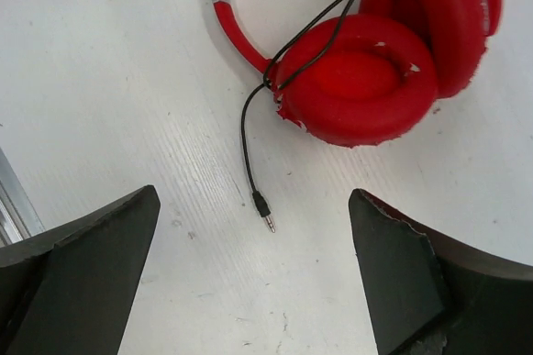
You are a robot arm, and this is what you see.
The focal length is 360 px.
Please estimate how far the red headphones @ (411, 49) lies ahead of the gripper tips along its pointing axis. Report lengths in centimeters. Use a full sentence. The forward distance from the fingertips along the approach axis to the red headphones @ (411, 49) is 9.6 centimeters.
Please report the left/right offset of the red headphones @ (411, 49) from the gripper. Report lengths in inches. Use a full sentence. The lateral shift required before the jaws line up with the red headphones @ (411, 49) is 3.4 inches to the right.
